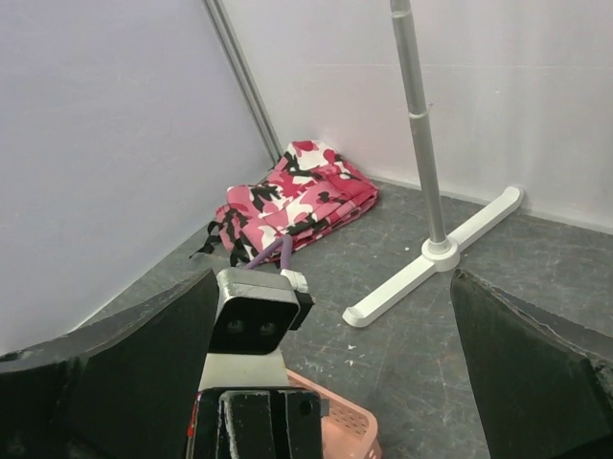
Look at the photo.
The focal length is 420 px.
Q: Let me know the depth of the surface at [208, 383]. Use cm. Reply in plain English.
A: Looking through the camera, the surface at [208, 383] is about 20.6 centimeters away.
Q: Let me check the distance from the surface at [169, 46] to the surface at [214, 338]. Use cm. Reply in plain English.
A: The distance from the surface at [169, 46] to the surface at [214, 338] is 83.3 centimeters.
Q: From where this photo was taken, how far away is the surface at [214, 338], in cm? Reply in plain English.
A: From the lens, the surface at [214, 338] is about 21.3 centimeters away.
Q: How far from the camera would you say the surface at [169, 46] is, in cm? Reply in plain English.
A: The surface at [169, 46] is at a depth of 88.1 centimeters.
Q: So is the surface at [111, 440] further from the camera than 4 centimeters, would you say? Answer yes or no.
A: Yes
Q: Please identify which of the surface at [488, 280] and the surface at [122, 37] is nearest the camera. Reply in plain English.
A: Comparing the surface at [488, 280] and the surface at [122, 37], the smaller distance from the camera belongs to the surface at [488, 280].
